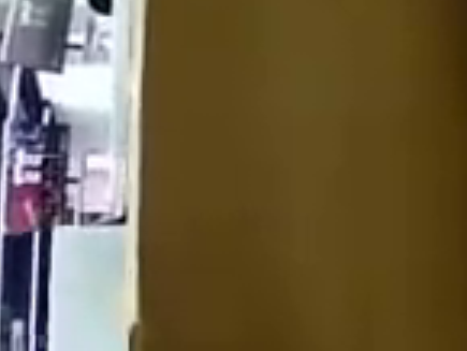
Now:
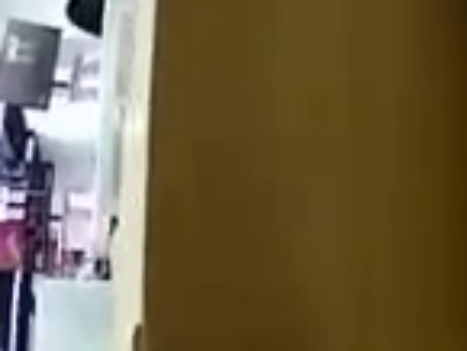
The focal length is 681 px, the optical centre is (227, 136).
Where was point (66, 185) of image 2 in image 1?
[82, 148]
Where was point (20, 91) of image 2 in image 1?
[34, 55]
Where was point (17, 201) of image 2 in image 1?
[34, 164]
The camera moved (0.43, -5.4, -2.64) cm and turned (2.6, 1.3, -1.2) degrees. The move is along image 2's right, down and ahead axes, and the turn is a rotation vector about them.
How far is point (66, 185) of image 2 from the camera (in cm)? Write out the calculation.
Match in image 1: (82, 148)
Lens distortion: small
Corrected for the turn = (82, 148) rotated by (-2.6, -1.3, 1.2) degrees = (65, 176)
Shift in y = 176 - 185 = -9 px, too small to triangulate
Depth by eye ≈ 372.9 cm
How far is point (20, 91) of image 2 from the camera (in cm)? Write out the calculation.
Match in image 1: (34, 55)
Lens distortion: too large to triangulate
Depth by eye ≈ 364.7 cm
